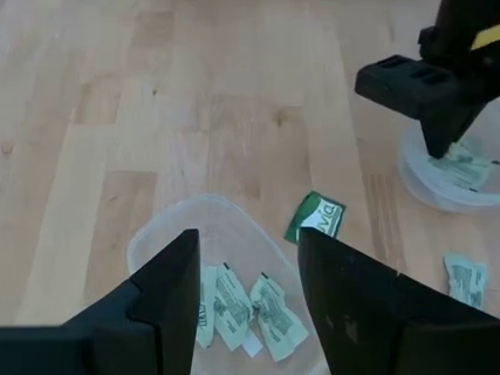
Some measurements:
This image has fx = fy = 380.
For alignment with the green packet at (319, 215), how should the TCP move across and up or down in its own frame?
Right 8 centimetres, down 9 centimetres.
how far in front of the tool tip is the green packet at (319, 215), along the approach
Roughly 19 centimetres.
